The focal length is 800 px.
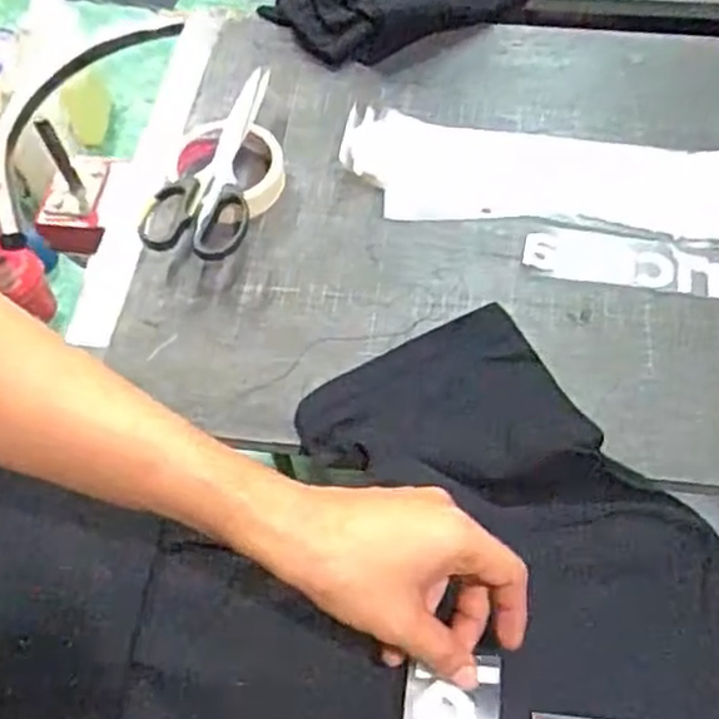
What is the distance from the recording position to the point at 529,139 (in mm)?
666

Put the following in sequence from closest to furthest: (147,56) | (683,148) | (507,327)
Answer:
(507,327), (683,148), (147,56)

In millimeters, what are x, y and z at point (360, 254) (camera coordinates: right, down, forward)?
(1, -81, 619)

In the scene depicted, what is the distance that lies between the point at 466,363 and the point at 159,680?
0.28 metres

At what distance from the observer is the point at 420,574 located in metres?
0.39

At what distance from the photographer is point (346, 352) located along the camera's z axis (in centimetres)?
57.7

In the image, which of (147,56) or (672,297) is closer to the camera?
(672,297)

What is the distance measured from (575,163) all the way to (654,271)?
11.5 centimetres

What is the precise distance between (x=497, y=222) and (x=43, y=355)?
1.237ft

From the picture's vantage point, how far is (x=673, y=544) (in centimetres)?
47.6

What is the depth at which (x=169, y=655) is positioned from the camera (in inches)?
18.40

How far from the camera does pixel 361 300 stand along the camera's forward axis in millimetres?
599

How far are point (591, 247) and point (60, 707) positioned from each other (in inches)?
18.40

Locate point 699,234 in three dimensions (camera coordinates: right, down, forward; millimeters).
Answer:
(261, -96, 604)

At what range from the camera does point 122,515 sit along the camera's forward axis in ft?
1.64

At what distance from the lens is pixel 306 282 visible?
61.1 centimetres

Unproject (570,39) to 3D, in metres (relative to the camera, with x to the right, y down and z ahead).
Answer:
(0.197, -0.298, 0.734)

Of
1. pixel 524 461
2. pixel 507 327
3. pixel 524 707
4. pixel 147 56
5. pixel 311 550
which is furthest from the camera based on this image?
pixel 147 56

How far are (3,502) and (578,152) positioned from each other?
1.628ft

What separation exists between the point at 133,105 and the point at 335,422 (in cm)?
168.6

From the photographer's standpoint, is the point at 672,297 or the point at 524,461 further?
the point at 672,297

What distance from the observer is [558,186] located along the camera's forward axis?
2.085ft

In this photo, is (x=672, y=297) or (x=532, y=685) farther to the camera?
(x=672, y=297)
